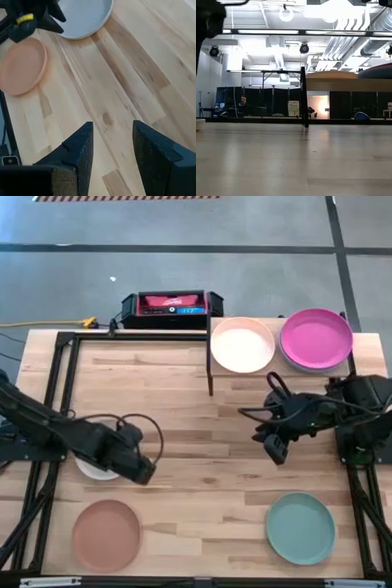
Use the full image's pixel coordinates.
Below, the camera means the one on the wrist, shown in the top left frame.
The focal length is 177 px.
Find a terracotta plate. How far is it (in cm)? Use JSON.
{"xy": [22, 65], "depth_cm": 54.7}
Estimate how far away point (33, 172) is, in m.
0.035
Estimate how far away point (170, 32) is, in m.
0.392
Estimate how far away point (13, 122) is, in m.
0.496
